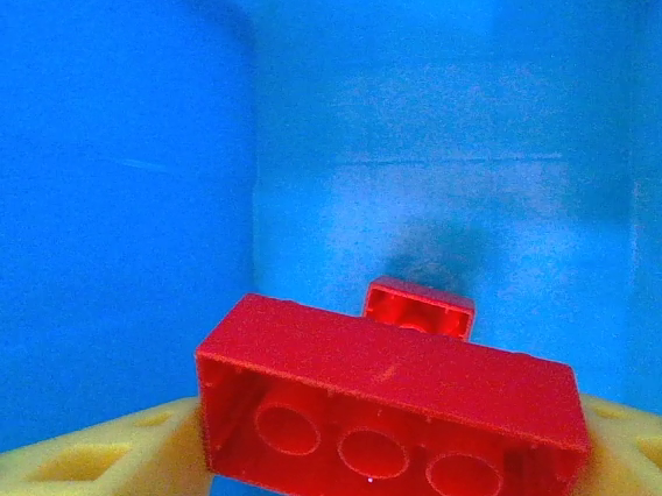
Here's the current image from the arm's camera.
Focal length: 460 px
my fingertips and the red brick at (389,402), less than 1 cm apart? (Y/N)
N
